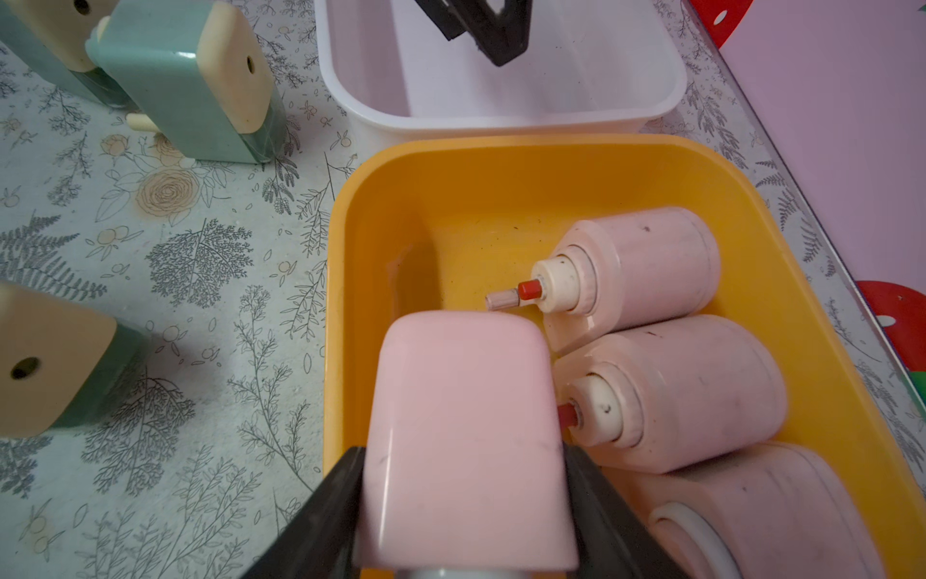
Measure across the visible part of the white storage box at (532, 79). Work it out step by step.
Actual size ≈ 24.1 cm
Edges: (324, 79), (686, 79)
Apparent size = 686 − 324 = 362 px
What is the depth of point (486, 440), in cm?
8.4
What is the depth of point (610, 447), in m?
0.147
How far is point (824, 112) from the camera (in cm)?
30.7
